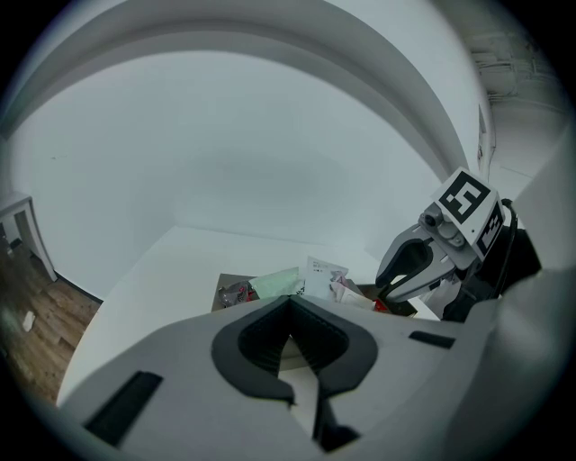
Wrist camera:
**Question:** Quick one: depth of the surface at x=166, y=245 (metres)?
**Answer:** 0.278

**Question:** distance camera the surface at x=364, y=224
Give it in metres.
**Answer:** 0.545

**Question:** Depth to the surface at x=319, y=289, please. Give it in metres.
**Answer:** 0.188

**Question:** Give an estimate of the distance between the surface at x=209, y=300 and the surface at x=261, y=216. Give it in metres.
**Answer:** 0.290

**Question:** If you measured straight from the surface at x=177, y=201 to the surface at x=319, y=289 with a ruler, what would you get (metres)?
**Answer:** 0.456

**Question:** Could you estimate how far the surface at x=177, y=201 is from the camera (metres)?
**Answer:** 0.350

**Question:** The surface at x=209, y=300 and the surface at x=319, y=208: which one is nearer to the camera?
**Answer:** surface at x=209, y=300

